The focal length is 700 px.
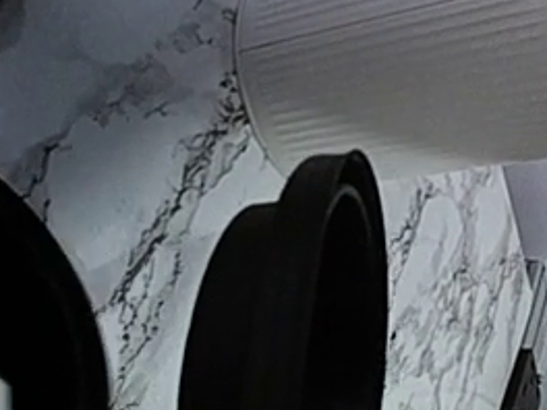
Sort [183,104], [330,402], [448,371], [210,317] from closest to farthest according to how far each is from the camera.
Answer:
1. [210,317]
2. [330,402]
3. [183,104]
4. [448,371]

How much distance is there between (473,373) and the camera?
18.87 inches

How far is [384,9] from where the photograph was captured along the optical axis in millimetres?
239

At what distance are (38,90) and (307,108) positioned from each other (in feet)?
0.359

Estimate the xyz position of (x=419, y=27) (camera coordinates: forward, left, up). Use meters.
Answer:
(0.232, -0.051, 0.060)

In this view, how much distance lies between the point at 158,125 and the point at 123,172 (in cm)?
2.5

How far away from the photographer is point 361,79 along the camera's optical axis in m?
0.250

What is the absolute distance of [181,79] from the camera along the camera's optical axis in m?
0.248

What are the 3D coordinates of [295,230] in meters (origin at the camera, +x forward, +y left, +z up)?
(0.101, -0.003, -0.004)

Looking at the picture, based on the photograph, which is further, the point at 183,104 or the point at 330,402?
the point at 183,104

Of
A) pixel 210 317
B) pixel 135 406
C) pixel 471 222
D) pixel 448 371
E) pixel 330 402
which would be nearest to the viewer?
pixel 210 317

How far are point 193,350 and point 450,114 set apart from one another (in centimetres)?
17.3

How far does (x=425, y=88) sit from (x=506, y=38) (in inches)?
1.40

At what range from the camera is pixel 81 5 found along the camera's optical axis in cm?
21.0

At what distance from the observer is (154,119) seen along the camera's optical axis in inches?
9.27

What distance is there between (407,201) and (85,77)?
239 millimetres

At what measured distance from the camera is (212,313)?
0.099 m

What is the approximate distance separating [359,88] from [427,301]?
205 mm

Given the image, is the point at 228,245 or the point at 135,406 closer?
the point at 228,245

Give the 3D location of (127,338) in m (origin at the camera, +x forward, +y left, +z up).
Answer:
(0.217, 0.046, -0.043)

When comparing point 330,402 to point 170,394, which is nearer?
point 330,402

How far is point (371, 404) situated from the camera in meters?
0.164

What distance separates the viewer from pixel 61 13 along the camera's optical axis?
20.4 cm
